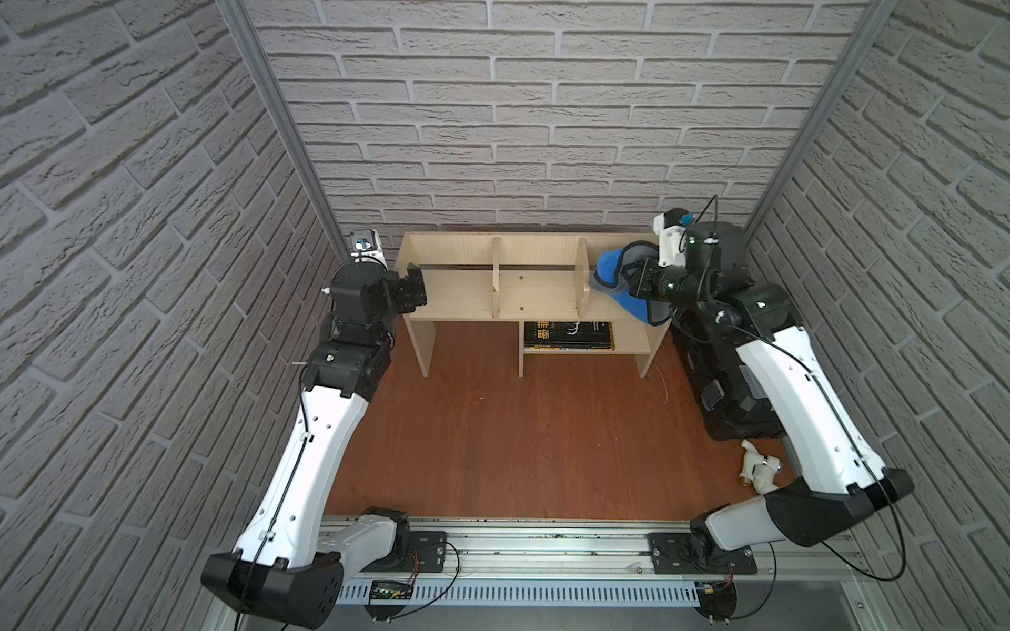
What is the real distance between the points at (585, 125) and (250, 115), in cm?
71.2
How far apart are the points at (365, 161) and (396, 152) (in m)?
0.087
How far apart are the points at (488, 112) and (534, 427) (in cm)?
74.4
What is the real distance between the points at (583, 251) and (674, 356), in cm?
47.5
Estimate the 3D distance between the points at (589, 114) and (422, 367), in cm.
72.5
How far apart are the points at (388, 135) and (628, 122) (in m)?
0.565
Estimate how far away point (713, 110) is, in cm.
86.0
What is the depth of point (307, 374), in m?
0.455
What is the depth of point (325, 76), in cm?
80.5
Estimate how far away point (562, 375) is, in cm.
102.1
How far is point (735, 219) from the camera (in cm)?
107.7
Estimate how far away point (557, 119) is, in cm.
87.6
